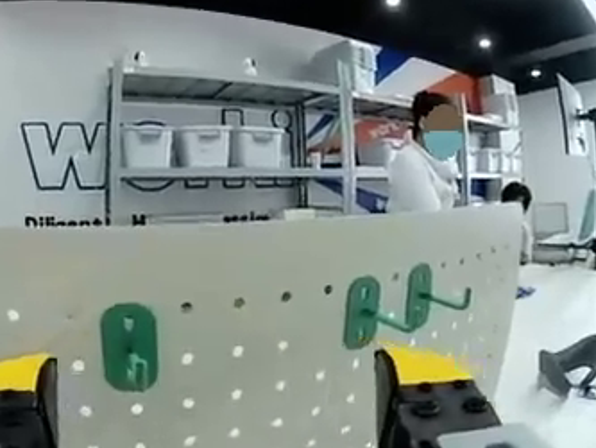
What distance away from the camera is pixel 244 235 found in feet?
0.57

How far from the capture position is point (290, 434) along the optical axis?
203mm

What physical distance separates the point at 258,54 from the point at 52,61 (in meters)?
1.59

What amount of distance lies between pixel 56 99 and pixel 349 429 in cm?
258.3

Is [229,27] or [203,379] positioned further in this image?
[229,27]

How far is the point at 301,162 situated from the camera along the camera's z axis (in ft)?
9.77

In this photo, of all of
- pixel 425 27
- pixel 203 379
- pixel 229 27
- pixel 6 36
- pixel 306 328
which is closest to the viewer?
pixel 203 379

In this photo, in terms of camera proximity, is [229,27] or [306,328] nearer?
[306,328]

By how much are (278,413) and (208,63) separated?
2.79 metres

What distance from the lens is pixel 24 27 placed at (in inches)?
71.79

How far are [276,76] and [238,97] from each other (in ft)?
1.72

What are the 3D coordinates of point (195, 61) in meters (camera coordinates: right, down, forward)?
(-0.720, -1.191, 2.530)

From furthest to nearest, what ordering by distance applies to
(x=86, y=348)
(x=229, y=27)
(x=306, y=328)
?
(x=229, y=27), (x=306, y=328), (x=86, y=348)

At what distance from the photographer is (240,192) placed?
2761 mm

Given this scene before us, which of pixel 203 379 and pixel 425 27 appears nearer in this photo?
pixel 203 379

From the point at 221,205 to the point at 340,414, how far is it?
8.359 ft

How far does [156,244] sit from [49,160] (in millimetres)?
2454

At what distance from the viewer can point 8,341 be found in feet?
0.40

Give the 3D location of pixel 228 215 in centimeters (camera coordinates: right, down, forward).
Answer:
(-50.5, -5.7, 271.9)

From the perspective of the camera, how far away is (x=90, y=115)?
2157mm

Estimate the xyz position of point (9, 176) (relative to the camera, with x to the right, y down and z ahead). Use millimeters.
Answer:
(-1818, -267, 1892)

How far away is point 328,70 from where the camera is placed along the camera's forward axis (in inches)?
110.59

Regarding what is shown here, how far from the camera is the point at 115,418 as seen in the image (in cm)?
15.0
